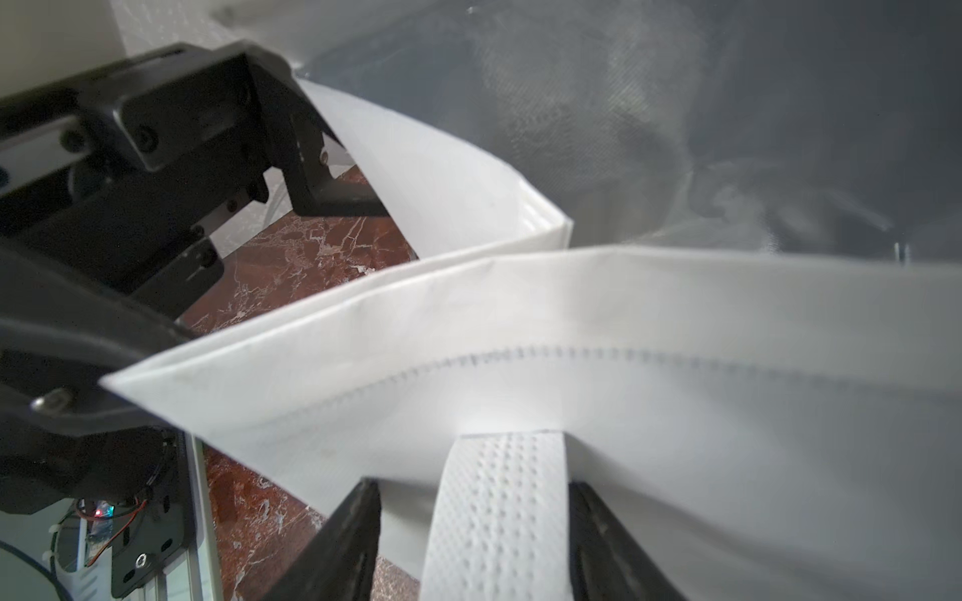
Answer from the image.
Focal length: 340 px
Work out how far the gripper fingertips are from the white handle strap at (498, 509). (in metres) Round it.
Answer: 0.03 metres, roughly.
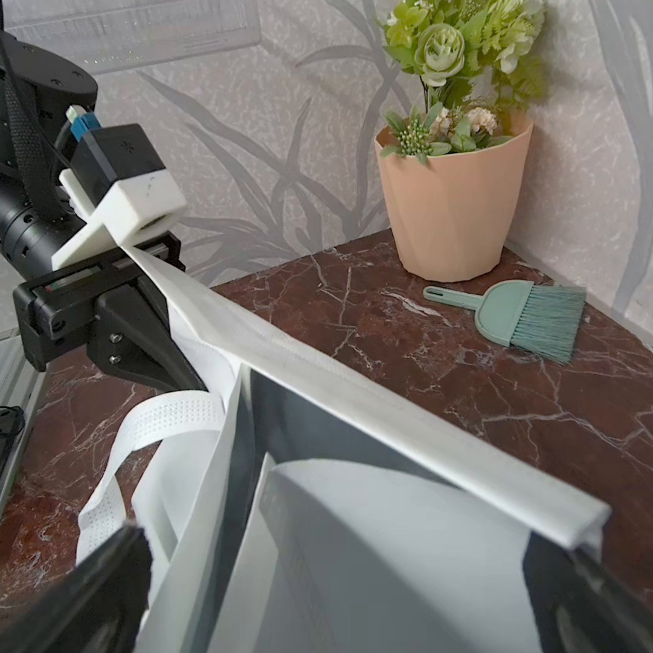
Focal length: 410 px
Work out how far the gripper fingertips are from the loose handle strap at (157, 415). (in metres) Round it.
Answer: 0.16 metres, roughly.
